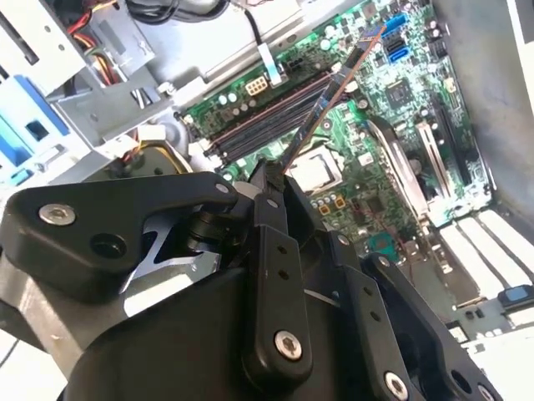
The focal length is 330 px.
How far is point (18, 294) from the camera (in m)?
0.07
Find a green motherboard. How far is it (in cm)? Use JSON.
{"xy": [405, 85], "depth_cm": 30.6}
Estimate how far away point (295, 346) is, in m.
0.06
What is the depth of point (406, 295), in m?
0.11
